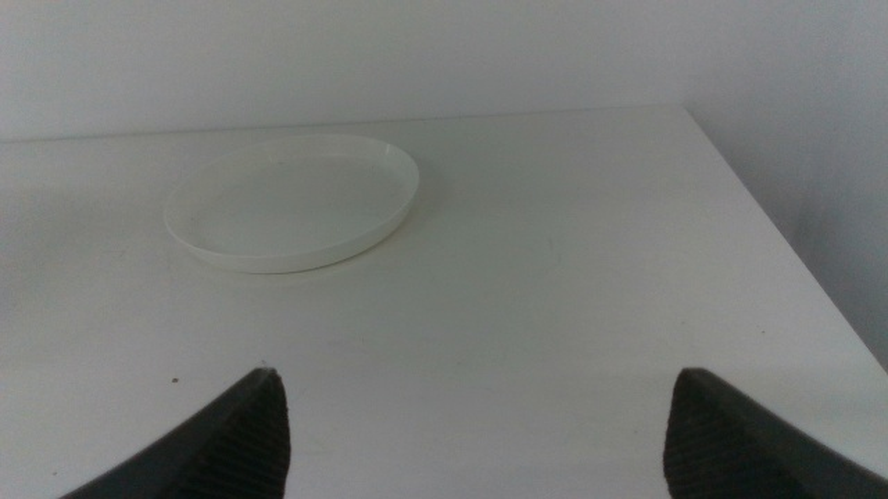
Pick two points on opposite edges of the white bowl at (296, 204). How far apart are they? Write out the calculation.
Real size ≈ 18.4 cm
Opposite edges: (169, 232), (419, 176)
Size in pixels = √((419 - 169)² + (232 - 176)²) = 256 px
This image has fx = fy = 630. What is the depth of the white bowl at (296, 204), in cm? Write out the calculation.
Distance = focal length · real size / size in pixels = 630 · 18.4 / 256 = 45.3 cm
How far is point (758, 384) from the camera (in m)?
0.312
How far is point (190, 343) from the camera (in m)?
0.363
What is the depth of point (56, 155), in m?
0.598
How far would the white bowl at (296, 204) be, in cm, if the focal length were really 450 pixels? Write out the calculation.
Distance = focal length · real size / size in pixels = 450 · 18.4 / 256 = 32.3 cm
